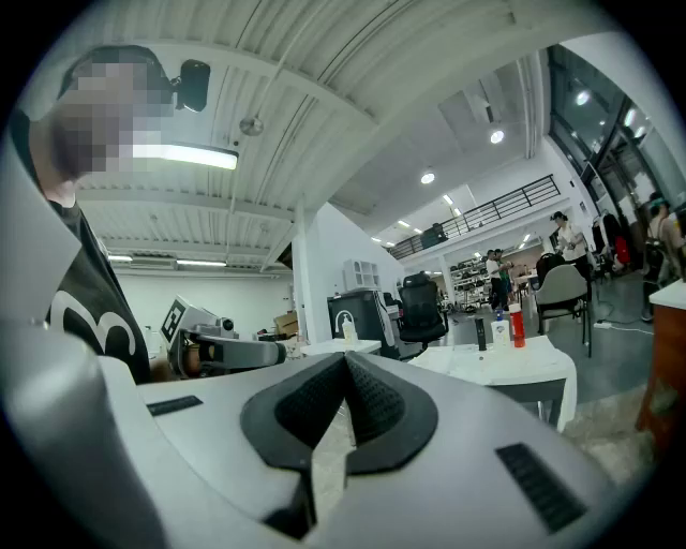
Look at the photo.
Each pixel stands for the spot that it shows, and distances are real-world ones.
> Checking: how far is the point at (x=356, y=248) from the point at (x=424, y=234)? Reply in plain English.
The 3D distance between the point at (x=356, y=248) and the point at (x=424, y=234) comes to 13.6 feet.
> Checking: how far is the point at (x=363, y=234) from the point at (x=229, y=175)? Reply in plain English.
The 3D distance between the point at (x=363, y=234) and the point at (x=229, y=175) comes to 12.0 feet.
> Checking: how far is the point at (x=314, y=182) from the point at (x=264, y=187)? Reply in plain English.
The 3D distance between the point at (x=314, y=182) and the point at (x=264, y=187) comes to 2.4 feet.
